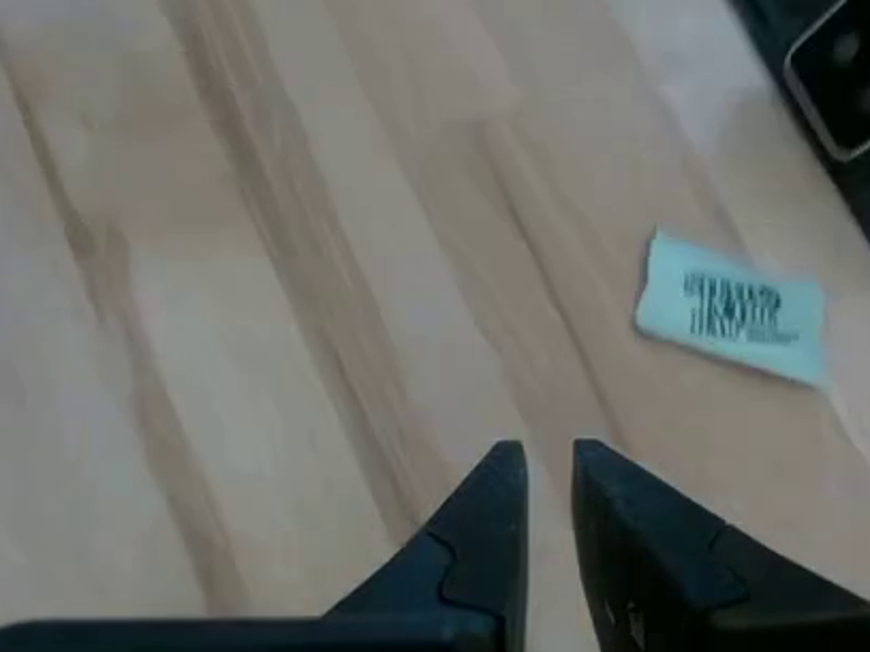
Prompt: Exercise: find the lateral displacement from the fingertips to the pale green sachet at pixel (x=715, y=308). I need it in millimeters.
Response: 64 millimeters right

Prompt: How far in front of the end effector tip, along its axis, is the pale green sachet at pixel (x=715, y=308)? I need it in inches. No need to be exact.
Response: ~4 inches

